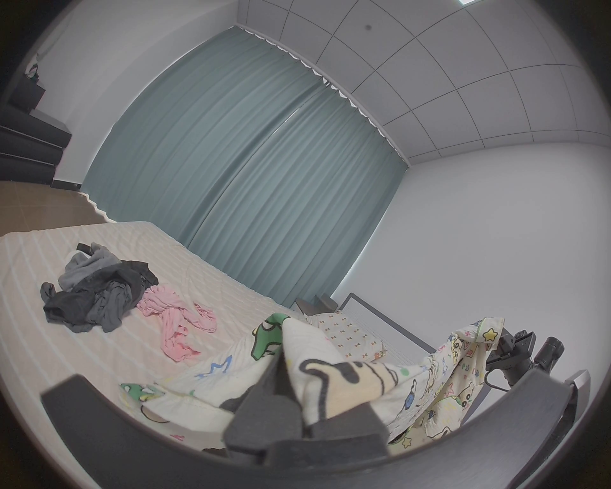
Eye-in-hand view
Give me the depth of the surface at column 287, row 259. Answer in m. Leave out the unit.
1.73
Next: the surface at column 376, row 232 or the surface at column 419, row 270, which is closer to the camera?
surface at column 419, row 270
From where this photo was taken, how far away is the surface at column 399, row 216? Answer in m. Leave out the unit.
1.79
I want to know how far the surface at column 429, row 188 is from the camera. Answer in m. Leave out the unit.
1.59
how far away is the surface at column 303, row 295 from the camera in this shot
Answer in m. Leave out the unit.
1.87
